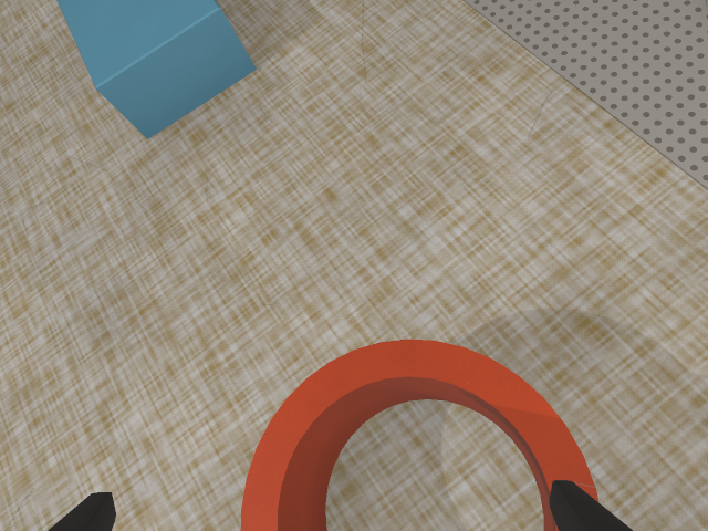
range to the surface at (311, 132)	26.6 centimetres
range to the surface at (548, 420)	15.0 centimetres
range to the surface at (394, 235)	23.5 centimetres
